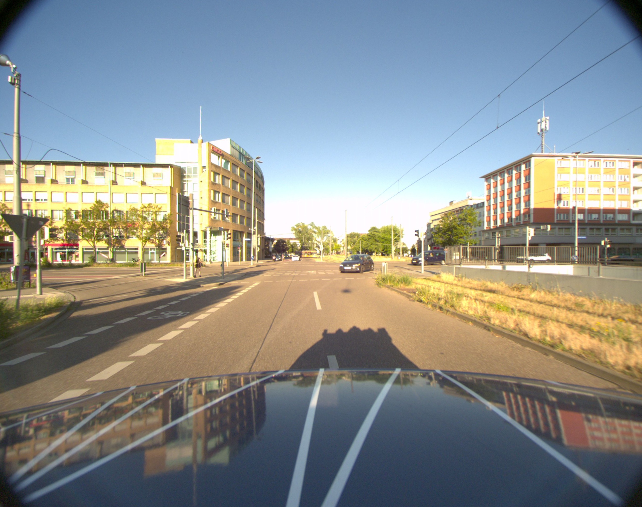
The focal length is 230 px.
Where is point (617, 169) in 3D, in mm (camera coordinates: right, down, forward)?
(63912, -18569, 48737)

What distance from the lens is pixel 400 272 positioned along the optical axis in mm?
18634

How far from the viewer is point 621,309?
229 inches

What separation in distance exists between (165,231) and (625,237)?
95.0 meters

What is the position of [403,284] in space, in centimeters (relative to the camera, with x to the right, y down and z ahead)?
(329, 116, 919)

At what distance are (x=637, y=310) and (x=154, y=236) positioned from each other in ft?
169

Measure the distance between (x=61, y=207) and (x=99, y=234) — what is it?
41.0ft

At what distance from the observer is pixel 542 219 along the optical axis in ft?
157

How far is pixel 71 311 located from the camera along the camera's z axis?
7.67 m

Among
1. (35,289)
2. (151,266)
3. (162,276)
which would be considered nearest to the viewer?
(35,289)

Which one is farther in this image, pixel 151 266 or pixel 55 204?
pixel 55 204

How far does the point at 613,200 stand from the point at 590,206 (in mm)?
5301

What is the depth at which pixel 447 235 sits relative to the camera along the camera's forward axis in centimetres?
7044

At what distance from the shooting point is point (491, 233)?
2287 inches

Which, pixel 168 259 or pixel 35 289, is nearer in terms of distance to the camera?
pixel 35 289

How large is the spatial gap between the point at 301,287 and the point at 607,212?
73613 mm

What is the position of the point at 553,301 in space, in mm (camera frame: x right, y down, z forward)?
(7156, 1408, 6984)

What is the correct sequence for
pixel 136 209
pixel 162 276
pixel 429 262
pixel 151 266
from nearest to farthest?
pixel 162 276, pixel 429 262, pixel 151 266, pixel 136 209

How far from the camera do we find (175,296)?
10.0 m

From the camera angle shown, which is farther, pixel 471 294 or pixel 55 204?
pixel 55 204

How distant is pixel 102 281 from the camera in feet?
54.5

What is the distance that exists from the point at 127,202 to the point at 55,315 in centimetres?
5028

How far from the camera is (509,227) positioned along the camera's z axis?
52466mm
